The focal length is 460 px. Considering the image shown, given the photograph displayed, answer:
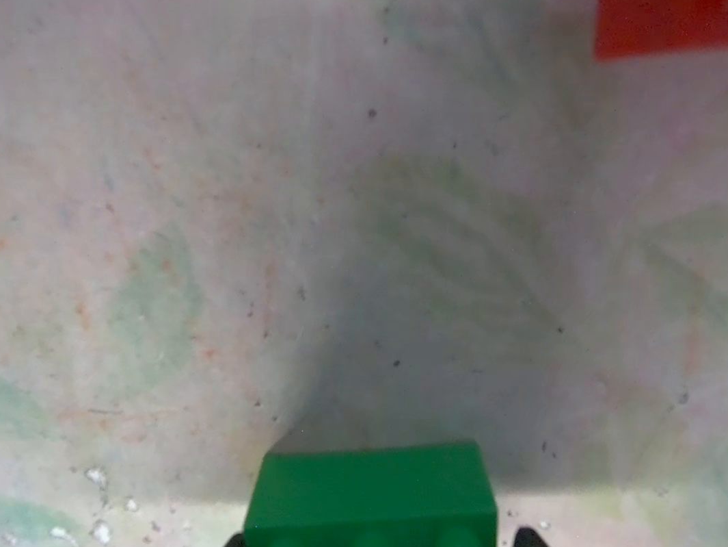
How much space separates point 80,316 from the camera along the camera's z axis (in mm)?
93

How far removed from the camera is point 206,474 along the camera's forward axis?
0.104 m

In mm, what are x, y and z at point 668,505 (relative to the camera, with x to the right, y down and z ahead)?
(72, 51, 106)

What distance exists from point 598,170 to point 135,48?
0.269ft

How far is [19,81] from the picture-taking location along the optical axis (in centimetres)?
7.9

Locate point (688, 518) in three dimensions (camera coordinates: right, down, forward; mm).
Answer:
(78, 54, 107)

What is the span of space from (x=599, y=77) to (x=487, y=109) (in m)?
0.019

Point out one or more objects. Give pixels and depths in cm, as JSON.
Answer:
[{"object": "green lego brick", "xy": [370, 485], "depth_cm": 9.1}]

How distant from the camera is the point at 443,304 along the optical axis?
0.298 ft

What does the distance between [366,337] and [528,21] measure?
0.059m

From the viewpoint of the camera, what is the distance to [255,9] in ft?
0.249

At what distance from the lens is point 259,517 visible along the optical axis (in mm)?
86

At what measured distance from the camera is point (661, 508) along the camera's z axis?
10.6 centimetres

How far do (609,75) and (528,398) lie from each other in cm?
5.9

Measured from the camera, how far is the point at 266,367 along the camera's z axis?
9.6 cm
